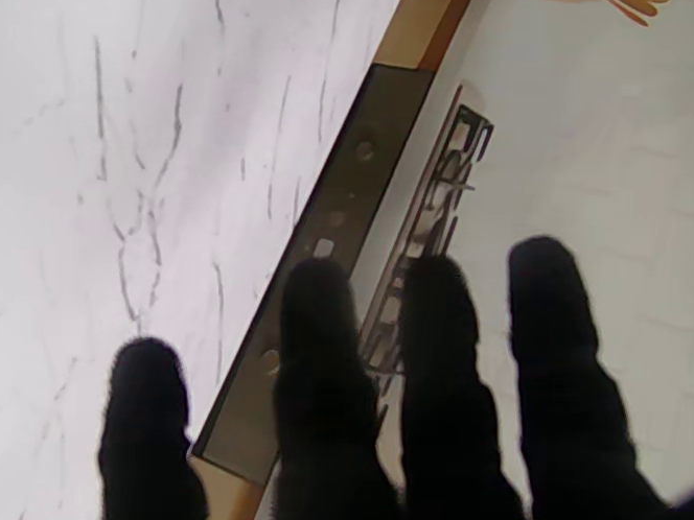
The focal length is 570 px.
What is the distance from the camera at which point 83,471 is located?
0.346m

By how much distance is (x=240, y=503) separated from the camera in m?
0.535

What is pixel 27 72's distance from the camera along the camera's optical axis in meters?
0.223

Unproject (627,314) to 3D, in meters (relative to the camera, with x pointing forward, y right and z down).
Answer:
(0.603, 0.302, 0.059)

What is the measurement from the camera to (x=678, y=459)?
1.778 ft

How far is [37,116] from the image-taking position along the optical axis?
0.234 metres

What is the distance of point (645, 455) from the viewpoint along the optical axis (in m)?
0.545

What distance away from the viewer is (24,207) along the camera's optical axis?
0.242 metres

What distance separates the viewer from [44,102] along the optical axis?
9.30 inches

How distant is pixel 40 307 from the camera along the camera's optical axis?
267 millimetres
